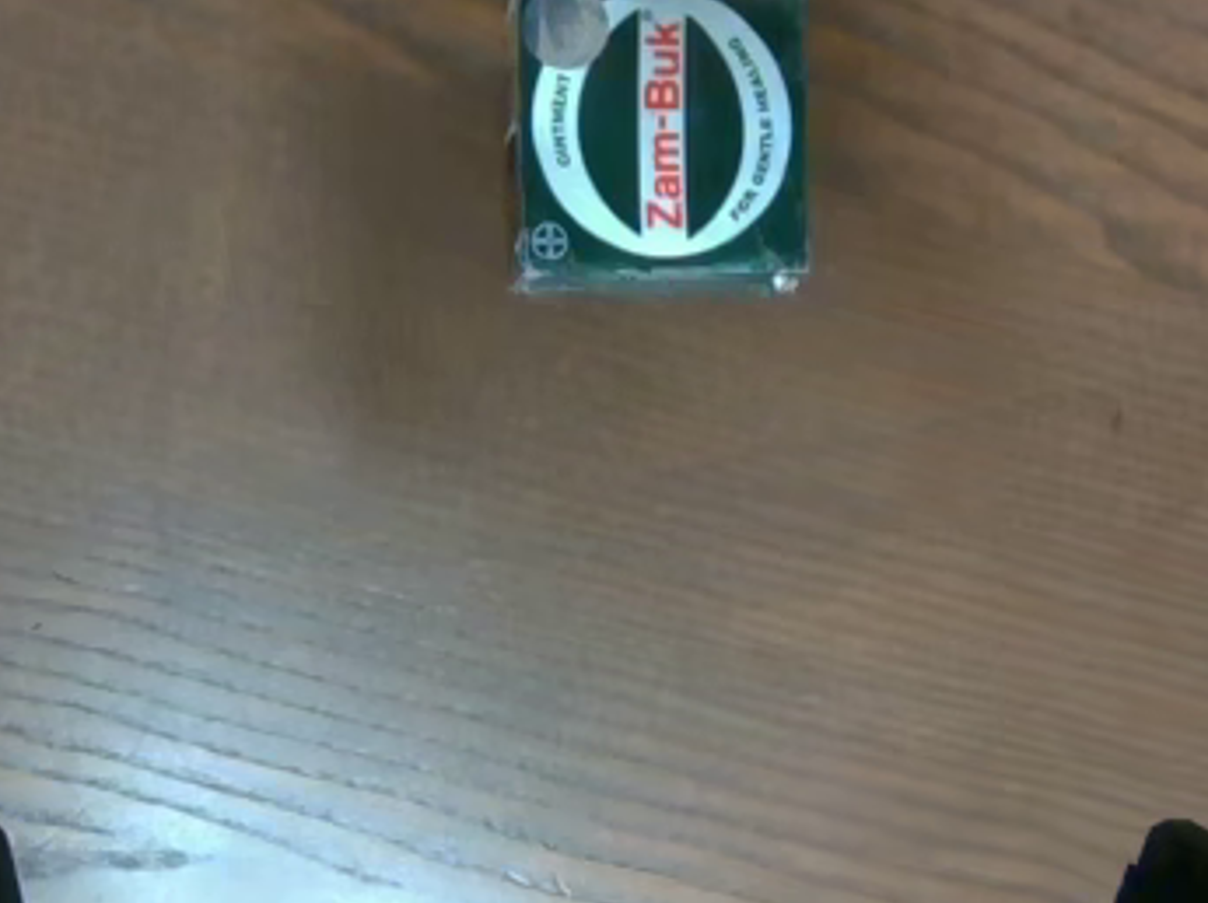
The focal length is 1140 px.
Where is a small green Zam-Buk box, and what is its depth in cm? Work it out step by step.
Position in the image: (663, 64)
Endpoints: (516, 134), (803, 134)
Apparent span = 803 - 516 = 287 px
Real span ~ 6.1 cm
Depth = focal length * real span / apparent span = 1140 * 6.1 / 287 = 24.2 cm
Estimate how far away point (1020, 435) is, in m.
0.278
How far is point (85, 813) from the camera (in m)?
0.250
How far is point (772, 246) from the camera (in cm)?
24.2
